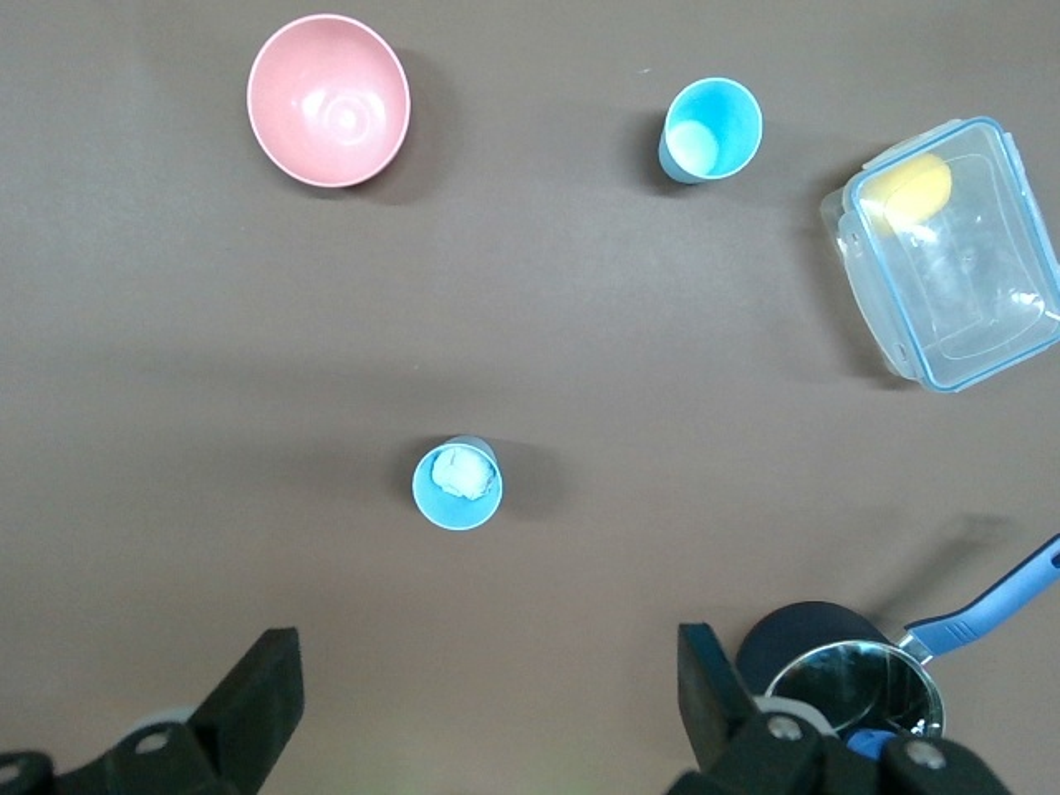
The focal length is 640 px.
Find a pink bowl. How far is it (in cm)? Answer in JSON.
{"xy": [328, 103], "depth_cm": 56.6}
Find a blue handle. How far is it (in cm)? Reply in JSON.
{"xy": [944, 633], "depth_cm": 55.8}
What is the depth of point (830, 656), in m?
0.572
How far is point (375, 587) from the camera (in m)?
0.645
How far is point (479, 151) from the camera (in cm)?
57.7
